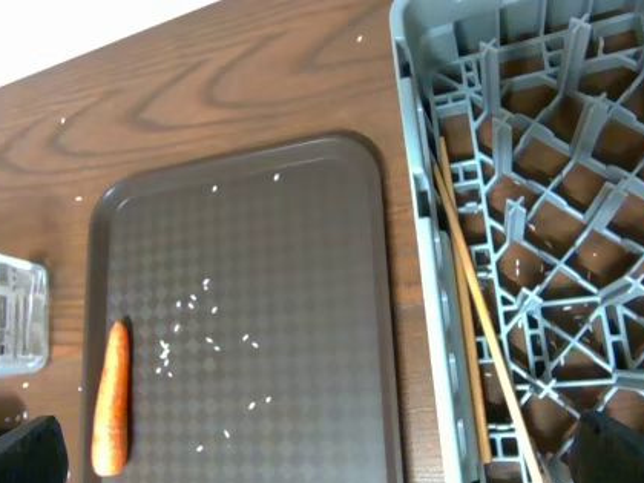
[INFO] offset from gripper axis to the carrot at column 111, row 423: Left 19 cm / down 24 cm.
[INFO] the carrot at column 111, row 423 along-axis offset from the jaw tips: 27 cm.
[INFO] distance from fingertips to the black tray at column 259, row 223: 37 cm.
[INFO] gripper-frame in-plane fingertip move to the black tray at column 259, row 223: Left 6 cm / down 7 cm.
